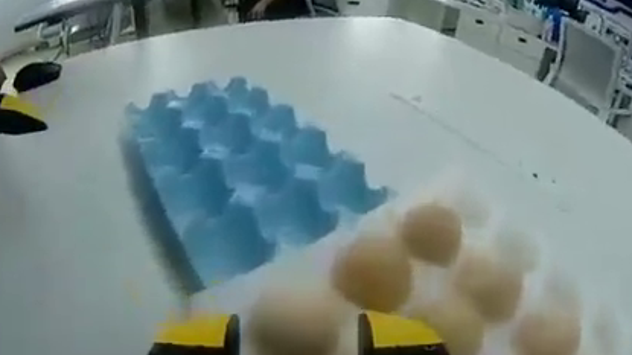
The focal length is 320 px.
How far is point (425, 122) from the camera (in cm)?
38.4
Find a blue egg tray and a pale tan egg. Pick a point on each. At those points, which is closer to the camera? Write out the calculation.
Blue egg tray: pixel (238, 185), depth ≈ 21.5 cm
Pale tan egg: pixel (373, 268), depth ≈ 15.2 cm
Comparison: 15.2 < 21.5
Answer: pale tan egg
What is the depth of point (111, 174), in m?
0.26
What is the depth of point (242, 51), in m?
0.55
